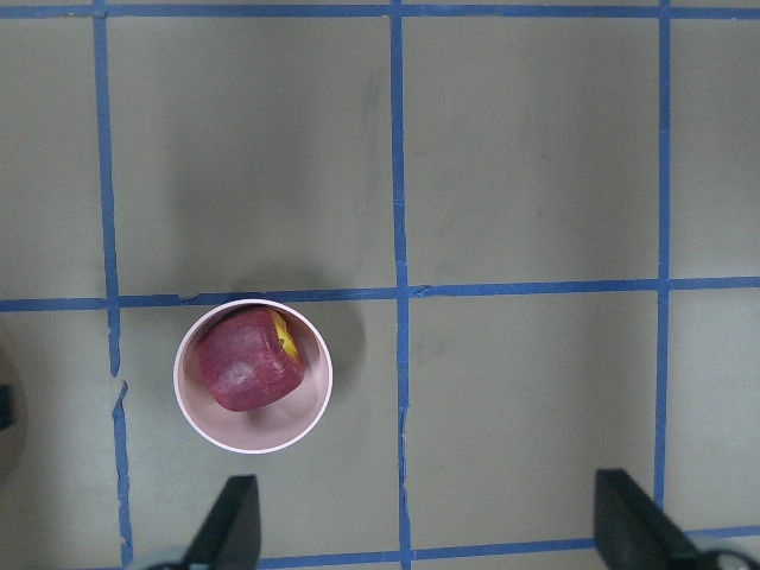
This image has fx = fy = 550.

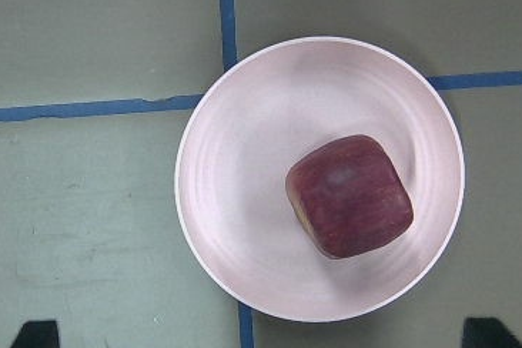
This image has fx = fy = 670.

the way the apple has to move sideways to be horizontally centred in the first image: right.
